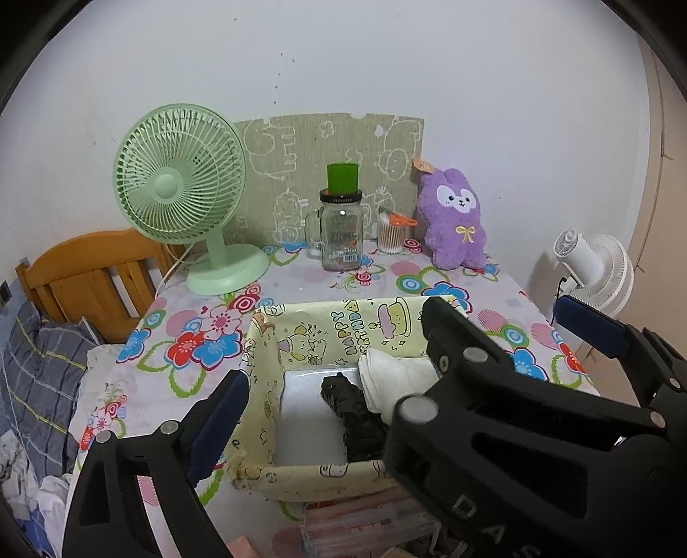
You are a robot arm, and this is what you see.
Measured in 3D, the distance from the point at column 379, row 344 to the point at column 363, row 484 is 15 centimetres.
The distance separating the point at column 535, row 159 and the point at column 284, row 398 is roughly 77 centimetres.
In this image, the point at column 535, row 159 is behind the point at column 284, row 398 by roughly 23 centimetres.
